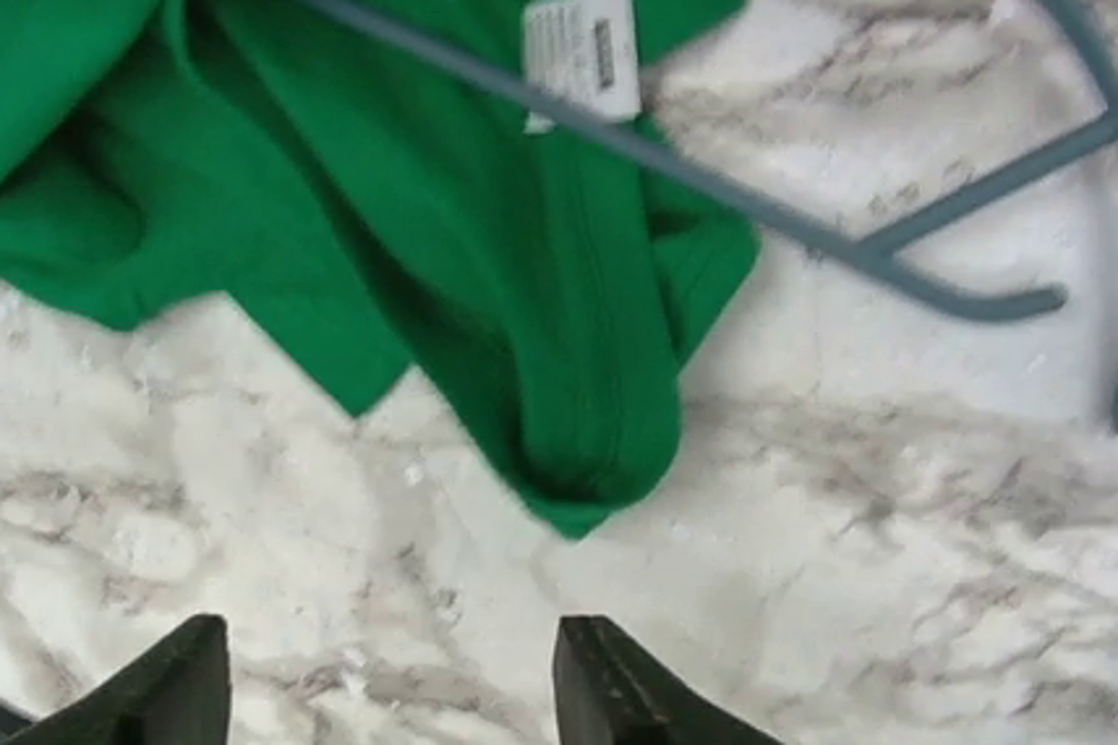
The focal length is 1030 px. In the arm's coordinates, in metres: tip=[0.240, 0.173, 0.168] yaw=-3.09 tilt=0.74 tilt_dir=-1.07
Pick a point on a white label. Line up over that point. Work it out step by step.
White label: at (578, 35)
Going straight down, the gripper lands at: (587, 471)
Offset right in the picture ≈ -0.008 m
Offset up in the picture ≈ 0.107 m
Picture right, in the arm's axes = (cos(yaw), sin(yaw)) = (cos(-3.09), sin(-3.09)) = (-0.999, -0.052)
Picture up, in the arm's axes = (-sin(yaw), cos(yaw)) = (0.052, -0.999)
Move = offset right * picture right + offset up * picture up = -0.008 * (-0.999, -0.052) + 0.107 * (0.052, -0.999) = (0.014, -0.106) m
Target = tip + move = (0.240, 0.173) + (0.014, -0.106) = (0.254, 0.067) m
Length of the move = sqrt(0.014^2 + (-0.106)^2) = 0.107 m
Lined up before the move (within 0.02 m)? 0.107 >= 0.02, so no
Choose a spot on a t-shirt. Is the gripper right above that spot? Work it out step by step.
T-shirt: at (131, 134)
Going straight down, the gripper lands at: (587, 471)
Offset right in the picture ≈ -0.133 m
Offset up in the picture ≈ 0.088 m
Picture right, in the arm's axes = (cos(yaw), sin(yaw)) = (cos(-3.09), sin(-3.09)) = (-0.999, -0.052)
Picture up, in the arm's axes = (-sin(yaw), cos(yaw)) = (0.052, -0.999)
Move = offset right * picture right + offset up * picture up = -0.133 * (-0.999, -0.052) + 0.088 * (0.052, -0.999) = (0.137, -0.081) m
Target = tip + move = (0.240, 0.173) + (0.137, -0.081) = (0.377, 0.092) m
Length of the move = sqrt(0.137^2 + (-0.081)^2) = 0.159 m
Lined up (within 0.02 m)? 0.159 >= 0.02, so no
